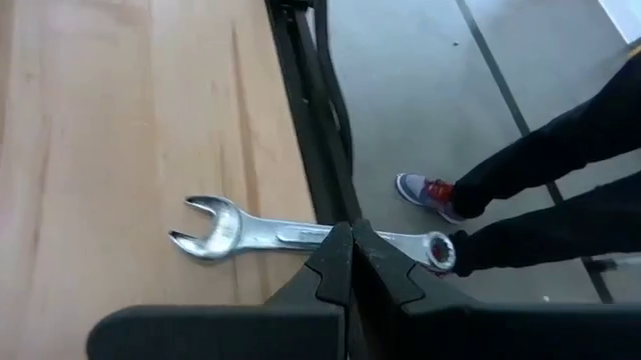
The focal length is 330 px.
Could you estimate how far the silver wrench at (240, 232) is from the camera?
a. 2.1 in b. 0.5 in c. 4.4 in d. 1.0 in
c. 4.4 in
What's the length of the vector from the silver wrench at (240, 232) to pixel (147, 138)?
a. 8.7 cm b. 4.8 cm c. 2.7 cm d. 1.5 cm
b. 4.8 cm
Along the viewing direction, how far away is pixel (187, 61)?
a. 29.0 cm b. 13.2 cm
b. 13.2 cm
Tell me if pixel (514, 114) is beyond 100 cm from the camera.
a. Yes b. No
a. Yes
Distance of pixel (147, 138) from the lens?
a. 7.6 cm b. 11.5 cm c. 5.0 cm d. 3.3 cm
b. 11.5 cm
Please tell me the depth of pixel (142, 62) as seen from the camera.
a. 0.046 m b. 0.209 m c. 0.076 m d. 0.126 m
d. 0.126 m
